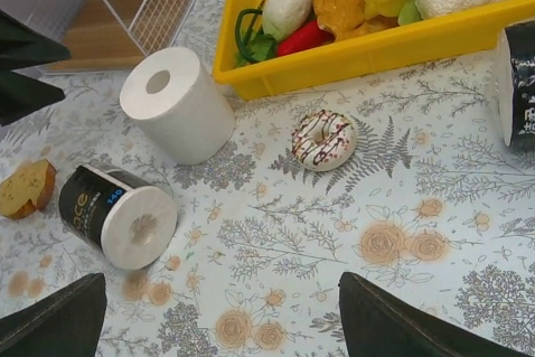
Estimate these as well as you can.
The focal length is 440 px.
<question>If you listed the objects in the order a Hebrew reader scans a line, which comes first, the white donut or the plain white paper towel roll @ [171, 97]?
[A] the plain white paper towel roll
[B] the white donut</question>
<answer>B</answer>
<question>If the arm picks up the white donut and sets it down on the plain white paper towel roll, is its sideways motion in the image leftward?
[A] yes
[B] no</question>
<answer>A</answer>
